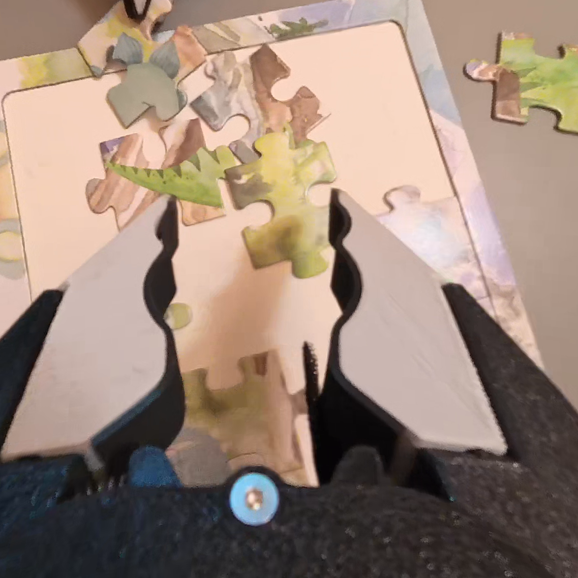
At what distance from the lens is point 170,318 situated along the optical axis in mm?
169

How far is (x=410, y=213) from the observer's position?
0.184 m

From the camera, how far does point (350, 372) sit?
76 mm

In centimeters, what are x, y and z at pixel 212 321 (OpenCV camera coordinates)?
(-3.2, 1.2, 17.1)

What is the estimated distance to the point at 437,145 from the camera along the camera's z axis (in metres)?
0.187

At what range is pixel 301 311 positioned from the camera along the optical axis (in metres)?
0.176

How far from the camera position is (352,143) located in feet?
0.600

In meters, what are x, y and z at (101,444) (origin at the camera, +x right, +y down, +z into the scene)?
(-0.029, 0.023, 0.064)

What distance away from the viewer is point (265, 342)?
0.569ft

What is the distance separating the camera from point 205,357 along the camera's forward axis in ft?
0.559

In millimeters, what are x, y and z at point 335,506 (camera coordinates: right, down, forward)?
(5, 26, 55)

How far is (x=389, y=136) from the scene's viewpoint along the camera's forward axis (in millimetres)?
185
